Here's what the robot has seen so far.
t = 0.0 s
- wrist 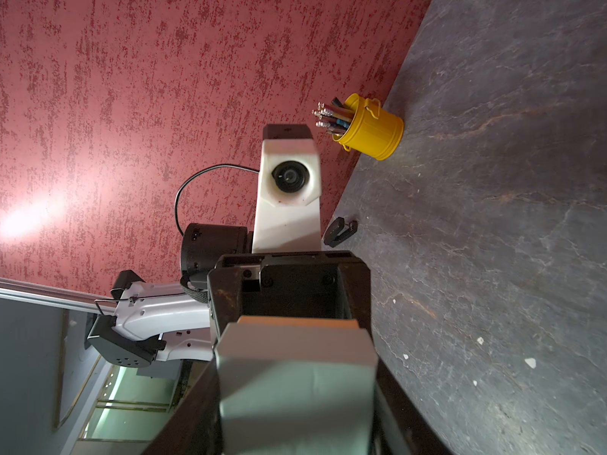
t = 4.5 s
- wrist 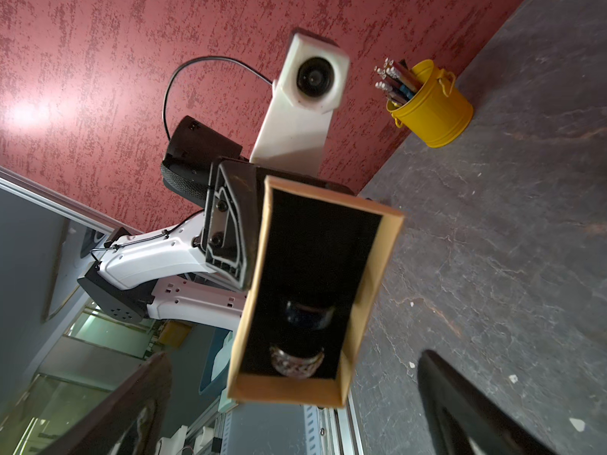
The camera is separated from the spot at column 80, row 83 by 51.2 centimetres.
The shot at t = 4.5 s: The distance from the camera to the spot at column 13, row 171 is 59.8 centimetres.
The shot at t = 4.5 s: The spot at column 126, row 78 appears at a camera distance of 51.3 centimetres.
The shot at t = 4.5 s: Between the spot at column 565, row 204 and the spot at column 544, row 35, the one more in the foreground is the spot at column 565, row 204.
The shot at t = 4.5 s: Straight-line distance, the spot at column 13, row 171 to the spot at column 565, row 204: 106.7 centimetres.
